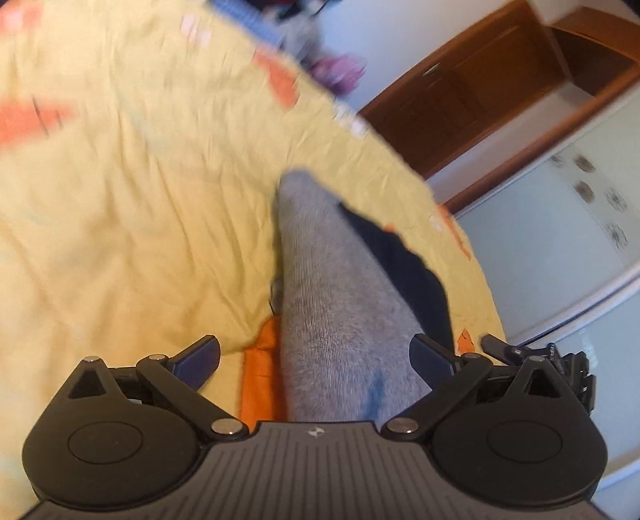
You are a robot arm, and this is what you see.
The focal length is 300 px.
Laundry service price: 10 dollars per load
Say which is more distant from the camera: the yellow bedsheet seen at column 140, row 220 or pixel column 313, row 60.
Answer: pixel column 313, row 60
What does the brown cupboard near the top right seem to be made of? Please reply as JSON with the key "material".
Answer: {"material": "wood"}
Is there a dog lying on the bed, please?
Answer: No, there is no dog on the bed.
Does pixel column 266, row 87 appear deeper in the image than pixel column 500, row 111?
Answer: no
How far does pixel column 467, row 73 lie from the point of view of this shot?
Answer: 174.7 centimeters
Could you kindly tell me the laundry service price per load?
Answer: 10 dollars
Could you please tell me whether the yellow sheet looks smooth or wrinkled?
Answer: Slightly wrinkled
